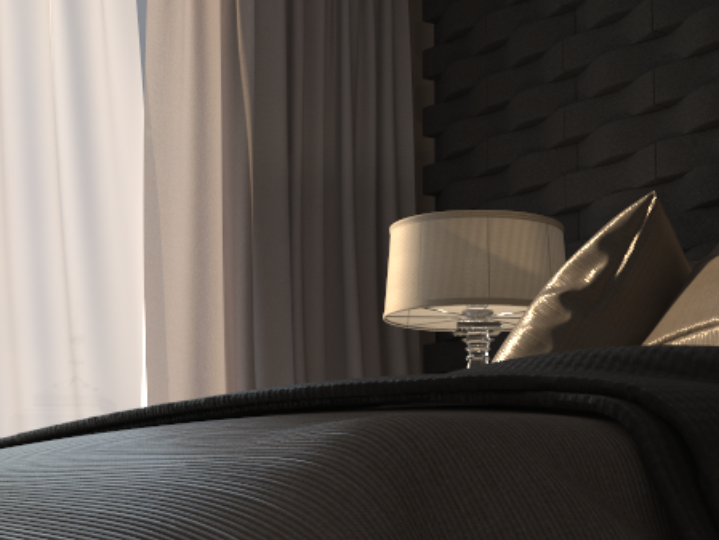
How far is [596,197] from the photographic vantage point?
3.88 meters

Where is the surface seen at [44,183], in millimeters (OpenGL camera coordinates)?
(-873, 238, -4033)

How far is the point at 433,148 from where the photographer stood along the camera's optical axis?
4843 mm

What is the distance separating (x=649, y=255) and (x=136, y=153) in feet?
8.11

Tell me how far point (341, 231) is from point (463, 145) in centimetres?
48

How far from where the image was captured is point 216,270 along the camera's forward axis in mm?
4252

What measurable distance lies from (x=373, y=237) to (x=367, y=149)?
303mm

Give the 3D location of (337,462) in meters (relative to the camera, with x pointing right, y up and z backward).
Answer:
(-0.01, -0.09, -0.64)

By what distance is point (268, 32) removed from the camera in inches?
179

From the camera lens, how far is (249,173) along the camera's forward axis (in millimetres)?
4349

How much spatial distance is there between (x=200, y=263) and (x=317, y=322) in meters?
0.43

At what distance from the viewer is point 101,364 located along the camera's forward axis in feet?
13.4

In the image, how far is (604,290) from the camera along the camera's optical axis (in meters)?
2.09

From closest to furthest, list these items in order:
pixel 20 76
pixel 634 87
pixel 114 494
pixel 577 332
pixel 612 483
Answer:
pixel 612 483 < pixel 114 494 < pixel 577 332 < pixel 634 87 < pixel 20 76

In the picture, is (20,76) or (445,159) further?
(445,159)

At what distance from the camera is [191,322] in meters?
4.24

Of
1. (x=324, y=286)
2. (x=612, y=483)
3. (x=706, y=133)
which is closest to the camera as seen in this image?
(x=612, y=483)

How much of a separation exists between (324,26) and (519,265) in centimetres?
169

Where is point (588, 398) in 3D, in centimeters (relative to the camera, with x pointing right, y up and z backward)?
(12, -7, -74)

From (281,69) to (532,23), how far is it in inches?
32.6

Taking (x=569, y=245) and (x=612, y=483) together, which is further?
(x=569, y=245)

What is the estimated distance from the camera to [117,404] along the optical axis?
161 inches

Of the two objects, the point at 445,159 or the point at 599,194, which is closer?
the point at 599,194
